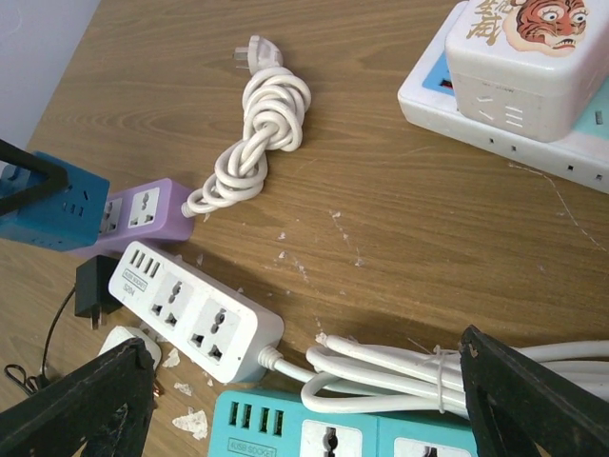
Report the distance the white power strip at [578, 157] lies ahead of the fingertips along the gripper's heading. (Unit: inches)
4.1 in
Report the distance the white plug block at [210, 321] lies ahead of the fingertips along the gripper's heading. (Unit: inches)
4.9 in
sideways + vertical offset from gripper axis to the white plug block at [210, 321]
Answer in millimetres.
64 mm left, then 93 mm down
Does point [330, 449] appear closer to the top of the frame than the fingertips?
no
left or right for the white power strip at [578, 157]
right
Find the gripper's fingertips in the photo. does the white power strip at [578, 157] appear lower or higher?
higher
